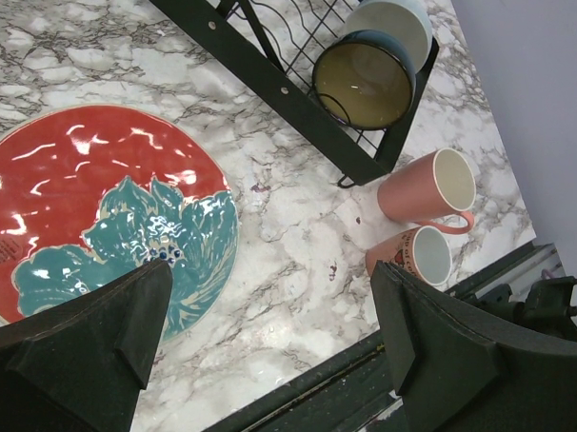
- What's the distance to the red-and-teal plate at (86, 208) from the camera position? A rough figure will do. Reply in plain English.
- Around 316 mm.
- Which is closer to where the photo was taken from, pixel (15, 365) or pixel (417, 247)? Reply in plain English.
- Pixel (15, 365), by the look of it.
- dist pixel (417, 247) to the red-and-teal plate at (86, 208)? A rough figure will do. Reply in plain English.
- Roughly 352 mm.
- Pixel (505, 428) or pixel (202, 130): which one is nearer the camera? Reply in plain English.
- Pixel (505, 428).
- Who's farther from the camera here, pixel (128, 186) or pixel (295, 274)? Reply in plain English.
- Pixel (295, 274), I'd say.
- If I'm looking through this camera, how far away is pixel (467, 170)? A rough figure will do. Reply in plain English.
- 475 mm from the camera.
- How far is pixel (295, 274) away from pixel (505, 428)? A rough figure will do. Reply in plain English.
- Estimated: 363 mm.
